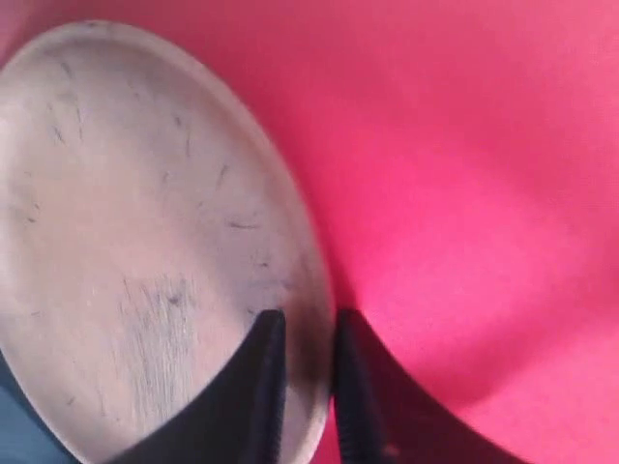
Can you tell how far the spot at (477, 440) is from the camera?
0.066 metres.

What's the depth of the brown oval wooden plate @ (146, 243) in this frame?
0.133 metres.

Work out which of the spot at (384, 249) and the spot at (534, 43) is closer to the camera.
The spot at (534, 43).

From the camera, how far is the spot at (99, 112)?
0.127 metres.

